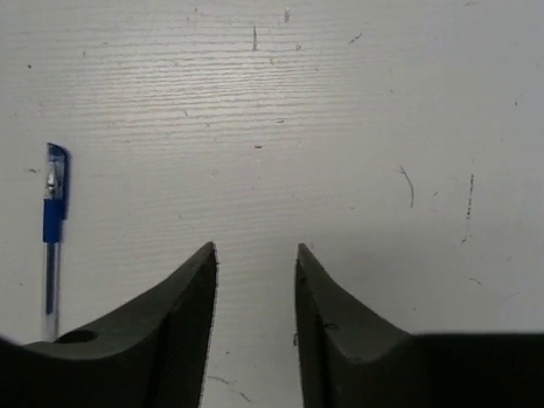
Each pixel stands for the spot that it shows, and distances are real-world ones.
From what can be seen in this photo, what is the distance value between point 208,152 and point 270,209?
5.5 centimetres

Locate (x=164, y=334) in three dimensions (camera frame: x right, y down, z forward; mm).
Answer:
(-19, 23, 80)

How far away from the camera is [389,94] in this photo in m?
0.29

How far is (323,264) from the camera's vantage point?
305 millimetres

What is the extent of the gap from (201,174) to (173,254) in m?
0.06

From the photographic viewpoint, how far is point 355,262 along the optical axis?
304 mm

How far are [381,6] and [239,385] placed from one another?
0.877ft

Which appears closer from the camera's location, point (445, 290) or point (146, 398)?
point (146, 398)

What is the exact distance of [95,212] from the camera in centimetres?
30.5

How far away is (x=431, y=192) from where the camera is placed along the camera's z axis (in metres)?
0.30

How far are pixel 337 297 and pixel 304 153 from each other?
0.675 feet

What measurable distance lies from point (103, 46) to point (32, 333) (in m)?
0.20

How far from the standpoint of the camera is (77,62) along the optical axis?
0.970 feet

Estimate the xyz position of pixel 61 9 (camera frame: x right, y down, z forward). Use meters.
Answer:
(-0.136, -0.125, 0.293)

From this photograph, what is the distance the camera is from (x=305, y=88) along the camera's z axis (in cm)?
29.4

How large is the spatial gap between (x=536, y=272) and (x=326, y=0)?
0.741 ft

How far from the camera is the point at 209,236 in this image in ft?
1.00

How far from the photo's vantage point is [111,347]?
0.226 ft

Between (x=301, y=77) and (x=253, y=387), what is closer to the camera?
(x=301, y=77)

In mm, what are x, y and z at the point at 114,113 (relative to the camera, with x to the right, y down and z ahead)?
(-103, -59, 299)
